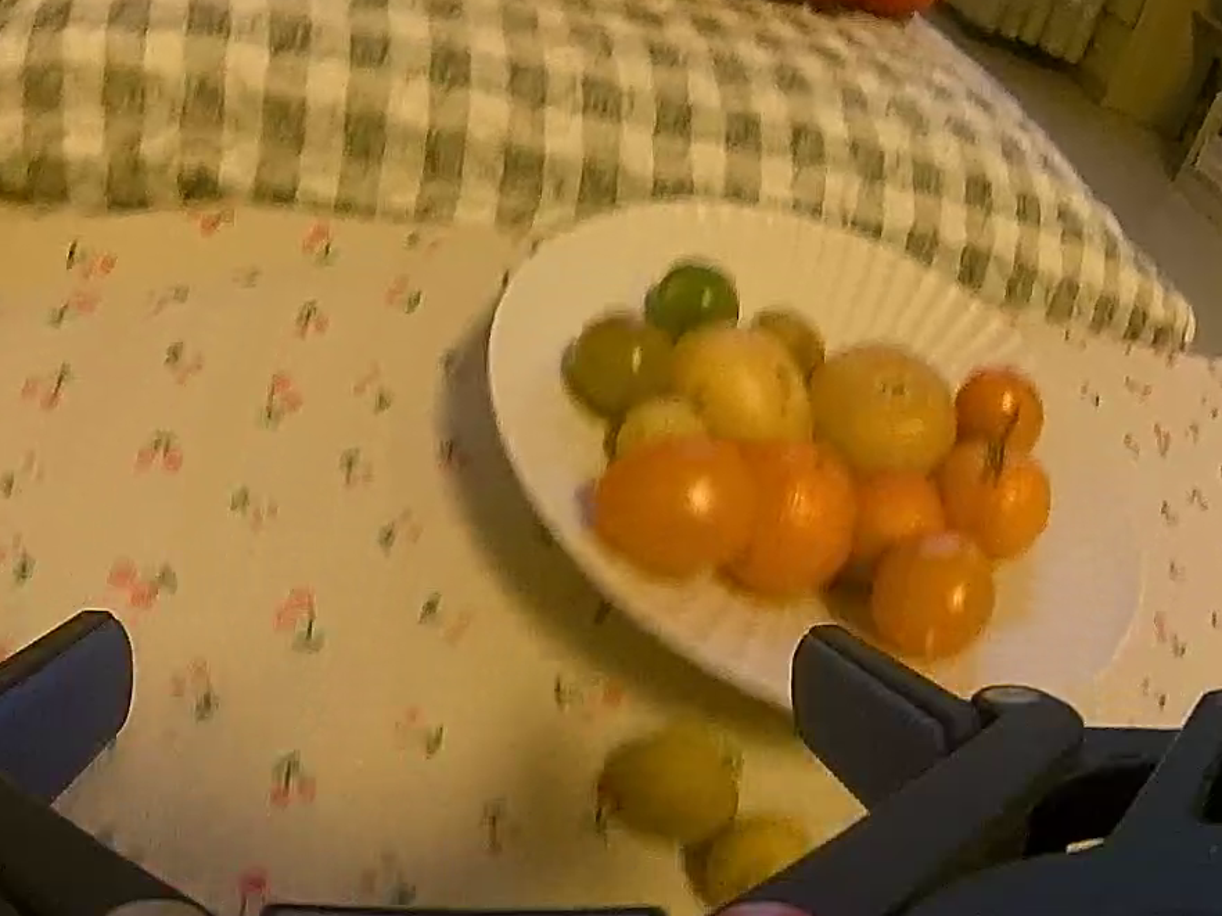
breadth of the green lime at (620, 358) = 1 inch
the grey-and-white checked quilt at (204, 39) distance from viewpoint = 14 inches
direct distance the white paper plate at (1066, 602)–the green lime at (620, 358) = 6 inches
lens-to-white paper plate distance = 10 inches
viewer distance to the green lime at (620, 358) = 11 inches
